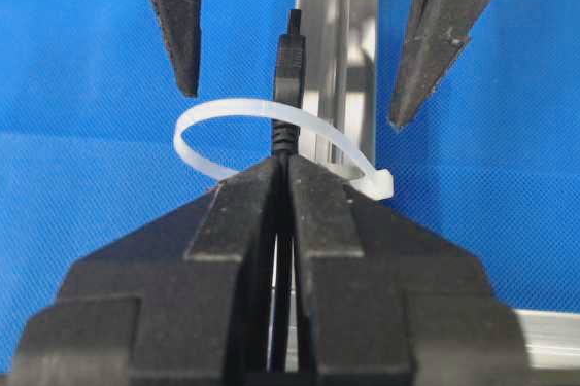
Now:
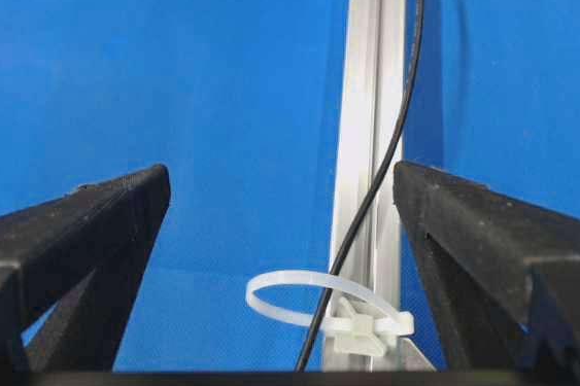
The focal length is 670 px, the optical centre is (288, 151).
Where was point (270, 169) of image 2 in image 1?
[214, 19]
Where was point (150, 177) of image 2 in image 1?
on the gripper
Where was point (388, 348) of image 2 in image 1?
hidden
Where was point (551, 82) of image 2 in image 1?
out of view
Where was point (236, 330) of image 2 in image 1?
[171, 206]
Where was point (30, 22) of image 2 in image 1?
out of view
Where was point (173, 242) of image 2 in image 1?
[93, 104]
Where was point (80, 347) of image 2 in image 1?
on the gripper
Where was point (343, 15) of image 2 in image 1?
out of view
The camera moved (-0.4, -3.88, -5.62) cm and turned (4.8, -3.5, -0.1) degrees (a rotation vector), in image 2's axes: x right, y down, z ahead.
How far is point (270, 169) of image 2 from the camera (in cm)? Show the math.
Match in image 1: (214, 19)
Lens distortion: small
Corrected for the turn = (214, 19) rotated by (-4.8, 3.5, 0.1) degrees = (256, 77)
Parallax in y = 77 - 169 = -92 px
Pixels from centre = 77 - 151 = -74 px
Depth = (focal length · move down - pixels from centre · move ahead) / parallax = (670 · (-3.88) - (-74) · (-5.62)) / (-92) = (-2599.6 - 415.88) / (-92) = -3015.48 / (-92) = 32.8 cm
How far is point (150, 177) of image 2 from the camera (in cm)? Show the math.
Match in image 1: it moves with the camera, so can't triangulate
Estimated depth ≈ 14.0 cm
